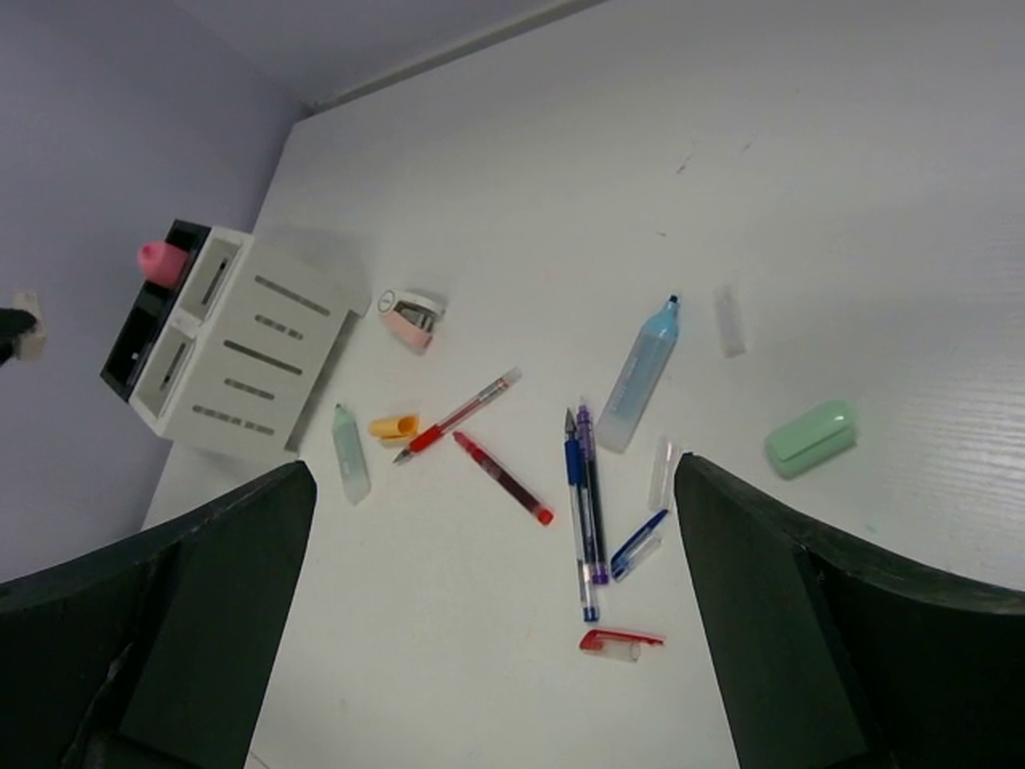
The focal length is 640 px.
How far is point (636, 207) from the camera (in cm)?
45.3
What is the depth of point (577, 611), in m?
0.378
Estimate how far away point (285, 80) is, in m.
0.892
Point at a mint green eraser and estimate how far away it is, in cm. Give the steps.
Position in the image: (820, 433)
Edge pixels: (771, 460), (855, 415)
Size in the image = sqrt((855 - 771)^2 + (460 - 415)^2) = 95 px
True size: about 4.5 cm
Distance = focal length * true size / size in the image = 640 * 4.5 / 95 = 30.3 cm
